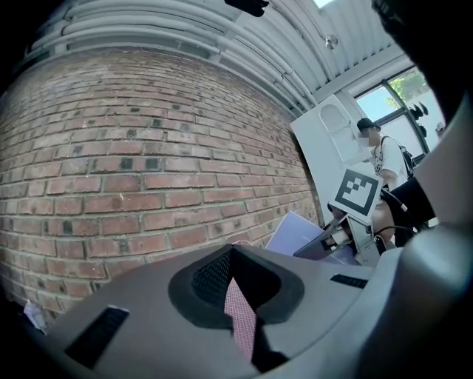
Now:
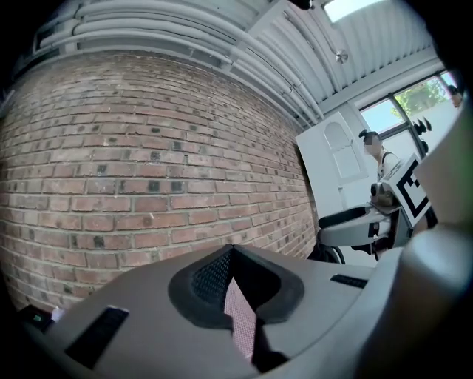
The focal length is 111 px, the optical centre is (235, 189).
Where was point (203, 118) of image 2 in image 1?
[187, 99]
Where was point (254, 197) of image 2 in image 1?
[248, 179]
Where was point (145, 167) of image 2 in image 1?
[119, 145]
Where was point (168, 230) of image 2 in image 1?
[140, 214]
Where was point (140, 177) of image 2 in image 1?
[113, 155]
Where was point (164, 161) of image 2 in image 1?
[140, 137]
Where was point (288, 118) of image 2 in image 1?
[282, 108]
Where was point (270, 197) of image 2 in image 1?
[267, 181]
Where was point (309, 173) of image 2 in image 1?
[307, 160]
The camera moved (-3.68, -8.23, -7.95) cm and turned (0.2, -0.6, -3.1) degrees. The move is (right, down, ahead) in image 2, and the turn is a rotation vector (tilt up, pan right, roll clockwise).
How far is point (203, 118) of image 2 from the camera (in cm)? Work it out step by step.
Same point in image 1: (187, 99)
Lens distortion: too large to triangulate
Depth ≈ 52.3 cm
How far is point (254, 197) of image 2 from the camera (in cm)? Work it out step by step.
Same point in image 1: (248, 179)
Lens distortion: small
Corrected for the turn = (248, 179) rotated by (-0.2, 0.6, 3.1) degrees = (250, 180)
Disparity in y = 180 − 197 = -17 px
Pixels from centre = 180 − 189 = -9 px
Depth = (focal length × move down − pixels from centre × move ahead) ÷ disparity = (111 × (-8.23) − (-9) × (-7.95)) ÷ (-17) = (-913.53 − 71.55) ÷ (-17) = -985.08 ÷ (-17) = 57.9 cm
